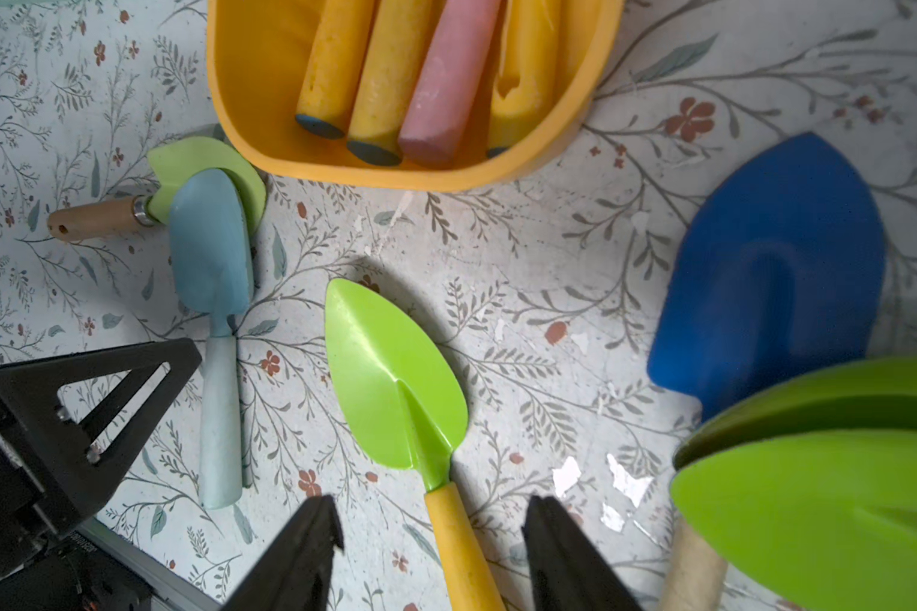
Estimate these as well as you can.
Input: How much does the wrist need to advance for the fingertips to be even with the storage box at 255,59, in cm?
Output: 15.4 centimeters
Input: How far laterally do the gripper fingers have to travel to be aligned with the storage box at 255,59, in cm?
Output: Left by 8.7 centimeters
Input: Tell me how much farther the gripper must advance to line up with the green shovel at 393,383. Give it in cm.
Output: 11.2 centimeters
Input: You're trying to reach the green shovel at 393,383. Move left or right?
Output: Left
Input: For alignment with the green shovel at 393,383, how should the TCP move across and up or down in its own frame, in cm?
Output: Left by 2.3 centimeters / down by 5.3 centimeters
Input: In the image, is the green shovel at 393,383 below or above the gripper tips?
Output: Above
